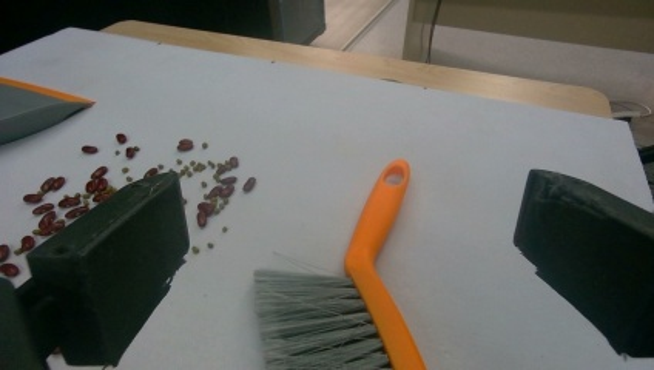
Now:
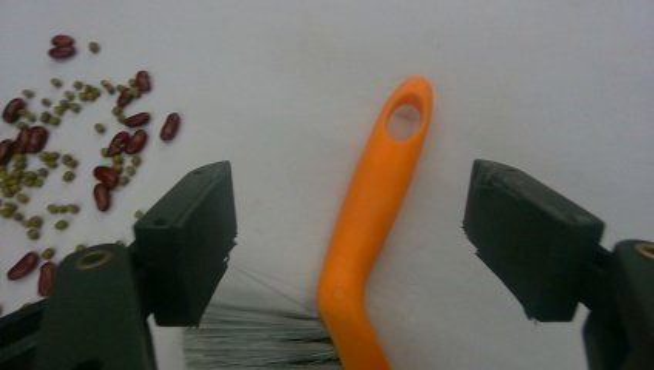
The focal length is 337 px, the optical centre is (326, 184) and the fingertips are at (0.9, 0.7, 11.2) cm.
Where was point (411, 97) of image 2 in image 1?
[397, 167]
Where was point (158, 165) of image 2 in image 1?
[238, 204]
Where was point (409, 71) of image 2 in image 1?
[395, 156]
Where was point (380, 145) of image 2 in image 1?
[380, 189]
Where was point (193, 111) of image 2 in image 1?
[264, 178]
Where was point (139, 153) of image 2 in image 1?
[228, 197]
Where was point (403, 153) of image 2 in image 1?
[395, 192]
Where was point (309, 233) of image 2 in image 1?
[337, 240]
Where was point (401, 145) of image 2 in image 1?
[394, 188]
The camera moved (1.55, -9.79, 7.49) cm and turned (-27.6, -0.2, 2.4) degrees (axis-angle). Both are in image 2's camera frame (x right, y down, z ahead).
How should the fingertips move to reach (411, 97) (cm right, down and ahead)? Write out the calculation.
Match in image 1: (397, 167)
Lens distortion: small
Corrected for the turn = (397, 167) rotated by (27.6, 0.2, -2.4) degrees = (405, -18)
Shift in y = -18 - 97 = -115 px
Pixels from centre = -18 - 184 = -202 px
Depth = (focal length * move down - pixels from centre * move ahead) / shift = (337 * (-9.79) - (-202) * 7.49) / (-115) = (-3299.23 - (-1512.98)) / (-115) = -1786.25 / (-115) = 15.5 cm
Right of the camera = (x - centre x) * depth / focal length = (411 - 326) * 15.5 / 337 = 3.9 cm
Down from the camera = (y - centre y) * depth / focal length = (97 - 184) * 15.5 / 337 = -4.0 cm
Offset = (right, down, depth) - fingertips = (3.9, -4.0, 15.5) - (0.9, 0.7, 11.2) = (3.0, -4.7, 4.3) cm
If I closed now, would that point be between the fingertips? no
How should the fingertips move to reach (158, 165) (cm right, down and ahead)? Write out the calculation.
Match in image 1: (238, 204)
Lens distortion: small
Corrected for the turn = (238, 204) rotated by (27.6, 0.2, -2.4) degrees = (229, 37)
Shift in y = 37 - 165 = -128 px
Pixels from centre = 37 - 184 = -147 px
Depth = (focal length * move down - pixels from centre * move ahead) / shift = (337 * (-9.79) - (-147) * 7.49) / (-128) = (-3299.23 - (-1101.03)) / (-128) = -2198.2 / (-128) = 17.2 cm
Right of the camera = (x - centre x) * depth / focal length = (158 - 326) * 17.2 / 337 = -8.6 cm
Down from the camera = (y - centre y) * depth / focal length = (165 - 184) * 17.2 / 337 = -1.0 cm
Offset = (right, down, depth) - fingertips = (-8.6, -1.0, 17.2) - (0.9, 0.7, 11.2) = (-9.5, -1.7, 6.0) cm
If I closed now, would that point be between the fingertips? no
